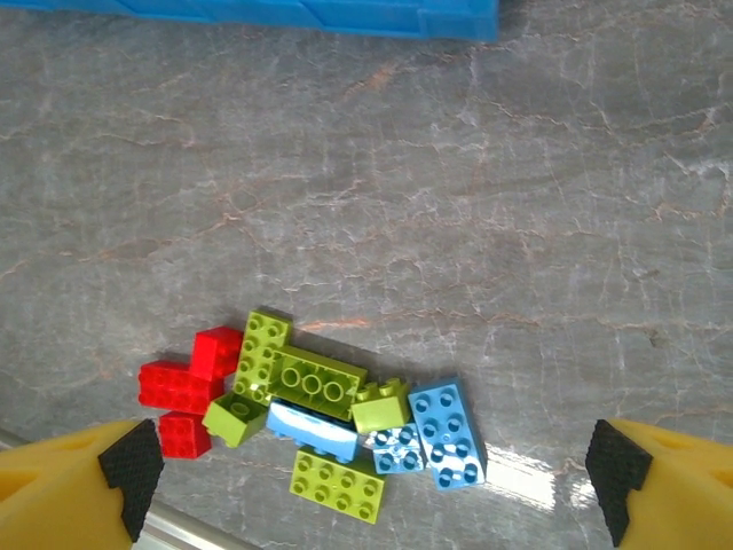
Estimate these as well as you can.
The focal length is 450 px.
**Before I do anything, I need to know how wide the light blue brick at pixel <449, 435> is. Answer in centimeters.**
Somewhere near 3.4 centimeters.

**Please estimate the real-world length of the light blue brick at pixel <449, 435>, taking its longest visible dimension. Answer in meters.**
Around 0.065 meters, longest side.

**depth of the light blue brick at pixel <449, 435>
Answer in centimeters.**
It's 27.7 centimeters away.

